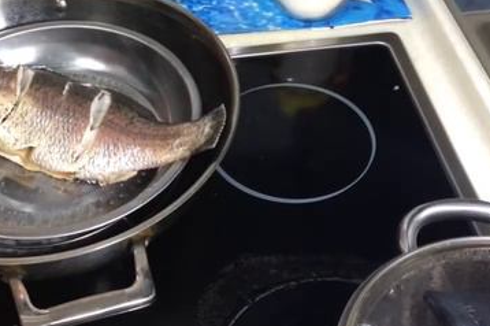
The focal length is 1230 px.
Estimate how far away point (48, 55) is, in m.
1.37
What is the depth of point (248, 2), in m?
1.44
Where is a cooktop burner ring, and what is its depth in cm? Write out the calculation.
Position in the image: (316, 196)
Endpoints: (225, 180), (368, 118)
Span in the image = √((368 − 225)² + (180 − 118)²) = 156 px
Real span ≈ 16.2 cm
Distance = focal length × real span ÷ span in the image = 1230 × 16.2 ÷ 156 = 127.7 cm
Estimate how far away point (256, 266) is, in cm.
114.8
